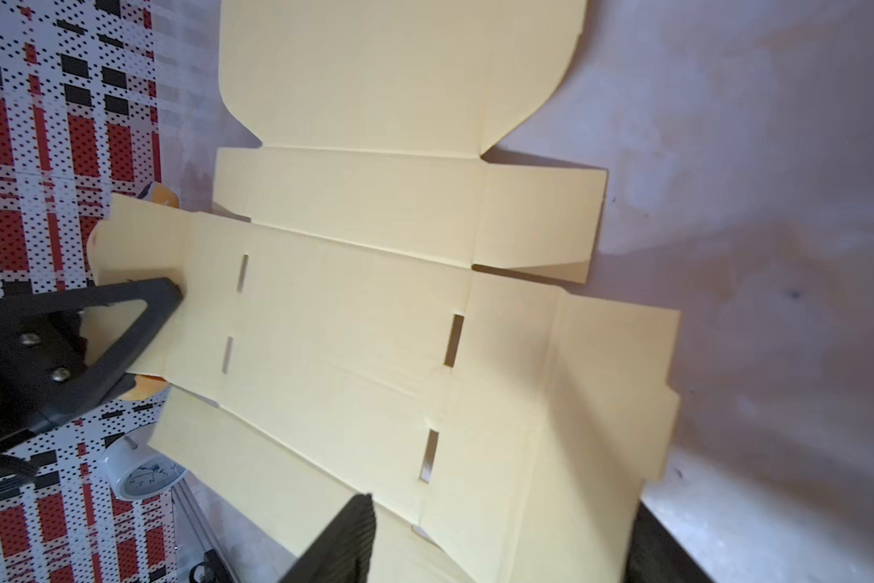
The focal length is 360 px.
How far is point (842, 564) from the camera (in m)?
0.091
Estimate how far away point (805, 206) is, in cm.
8.9
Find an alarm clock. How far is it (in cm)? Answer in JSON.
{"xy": [140, 471], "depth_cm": 44.0}
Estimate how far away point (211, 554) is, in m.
0.459
